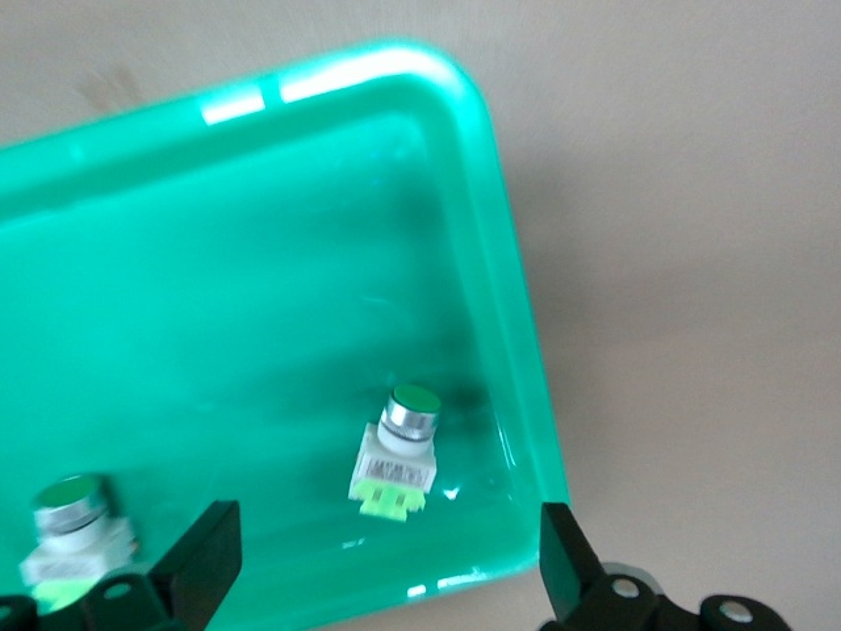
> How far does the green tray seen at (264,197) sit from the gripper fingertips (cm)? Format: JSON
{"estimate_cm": 14.5}
